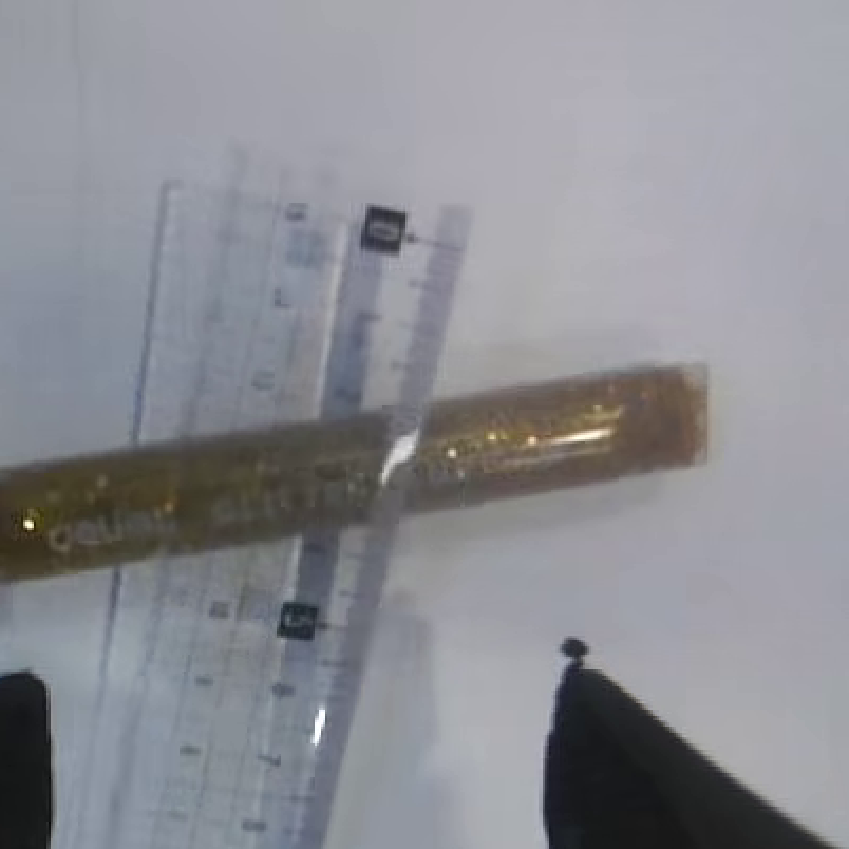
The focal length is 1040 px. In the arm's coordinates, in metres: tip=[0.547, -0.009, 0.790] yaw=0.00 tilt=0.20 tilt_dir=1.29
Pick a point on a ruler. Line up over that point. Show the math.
Ruler: at (239, 801)
Going straight down, the gripper lands at: (287, 663)
Gap right in the picture ≈ -0.007 m
Gap up in the picture ≈ -0.020 m
Picture right, in the arm's axes = (cos(yaw), sin(yaw)) = (cos(0.00), sin(0.00)) = (1.000, 0.000)
Picture up, in the arm's axes = (-sin(yaw), cos(yaw)) = (0.000, 1.000)
Move = gap right * picture right + gap up * picture up = -0.007 * (1.000, 0.000) + (-0.020) * (0.000, 1.000) = (-0.007, -0.020) m
New position = tip + move = (0.547, -0.009) + (-0.007, -0.020) = (0.540, -0.029) m
Length of the move = sqrt((-0.007)^2 + (-0.020)^2) = 0.021 m
Already lined up (within 0.02 m)? 0.021 >= 0.02, so no
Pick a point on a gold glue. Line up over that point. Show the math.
Gold glue: at (218, 505)
Going straight down, the gripper lands at: (287, 663)
Gap right in the picture ≈ -0.010 m
Gap up in the picture ≈ 0.025 m
Picture right, in the arm's axes = (cos(yaw), sin(yaw)) = (cos(0.00), sin(0.00)) = (1.000, 0.000)
Picture up, in the arm's axes = (-sin(yaw), cos(yaw)) = (0.000, 1.000)
Move = gap right * picture right + gap up * picture up = -0.010 * (1.000, 0.000) + 0.025 * (0.000, 1.000) = (-0.010, 0.025) m
New position = tip + move = (0.547, -0.009) + (-0.010, 0.025) = (0.537, 0.016) m
Length of the move = sqrt((-0.010)^2 + 0.025^2) = 0.027 m
Already lined up (within 0.02 m)? 0.027 >= 0.02, so no
